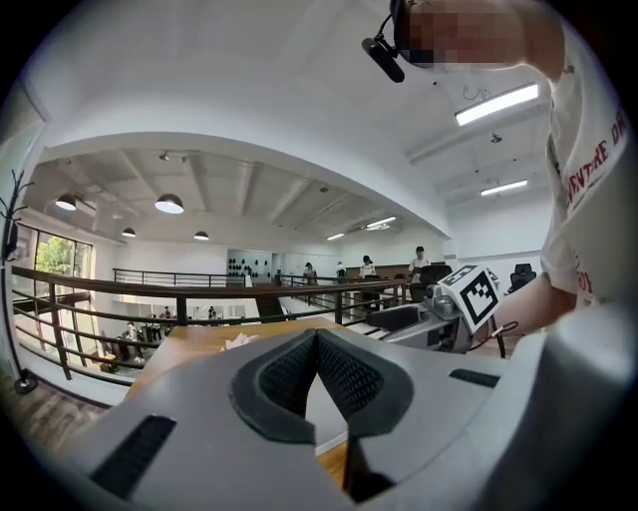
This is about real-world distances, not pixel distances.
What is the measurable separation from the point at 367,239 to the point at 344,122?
4651 mm

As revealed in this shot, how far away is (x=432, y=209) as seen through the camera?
9.708 ft

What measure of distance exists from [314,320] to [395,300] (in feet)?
5.209

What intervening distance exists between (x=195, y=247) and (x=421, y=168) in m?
7.899

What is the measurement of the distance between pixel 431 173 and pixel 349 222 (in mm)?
3393

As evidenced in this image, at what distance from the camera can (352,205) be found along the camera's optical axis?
16.279ft

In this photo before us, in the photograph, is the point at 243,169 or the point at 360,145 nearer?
the point at 360,145

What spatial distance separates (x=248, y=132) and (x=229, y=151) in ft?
0.754

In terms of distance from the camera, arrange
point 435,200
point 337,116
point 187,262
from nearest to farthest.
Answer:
point 337,116 → point 435,200 → point 187,262

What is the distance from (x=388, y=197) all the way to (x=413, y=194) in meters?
1.059

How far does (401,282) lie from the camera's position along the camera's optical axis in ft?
6.236

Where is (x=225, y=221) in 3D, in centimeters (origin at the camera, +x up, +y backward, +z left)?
(140.1, -560.0, 378.8)

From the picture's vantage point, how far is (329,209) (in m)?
5.208

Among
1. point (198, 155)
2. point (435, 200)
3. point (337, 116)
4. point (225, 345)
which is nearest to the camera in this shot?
point (225, 345)

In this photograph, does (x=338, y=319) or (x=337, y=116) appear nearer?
(x=338, y=319)

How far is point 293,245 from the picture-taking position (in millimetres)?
6490

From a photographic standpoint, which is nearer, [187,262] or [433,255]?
[433,255]

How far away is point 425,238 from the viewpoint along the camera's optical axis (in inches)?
175.13

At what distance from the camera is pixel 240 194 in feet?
14.593

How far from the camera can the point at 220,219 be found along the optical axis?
549.3cm

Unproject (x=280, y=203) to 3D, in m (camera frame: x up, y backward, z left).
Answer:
(1.873, -5.197, 1.327)

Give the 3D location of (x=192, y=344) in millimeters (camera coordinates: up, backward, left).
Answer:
(-402, -497, 555)

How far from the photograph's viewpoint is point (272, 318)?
1053 mm
